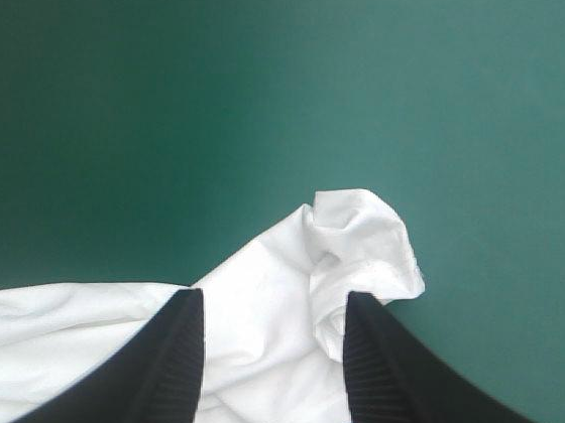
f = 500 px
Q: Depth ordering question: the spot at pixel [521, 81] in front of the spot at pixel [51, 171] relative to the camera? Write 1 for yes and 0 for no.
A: 1
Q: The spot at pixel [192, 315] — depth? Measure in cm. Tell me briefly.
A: Roughly 10 centimetres.
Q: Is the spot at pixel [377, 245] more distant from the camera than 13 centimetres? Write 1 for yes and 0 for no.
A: 1
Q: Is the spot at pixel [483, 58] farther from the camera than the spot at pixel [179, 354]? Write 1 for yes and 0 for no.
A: 1
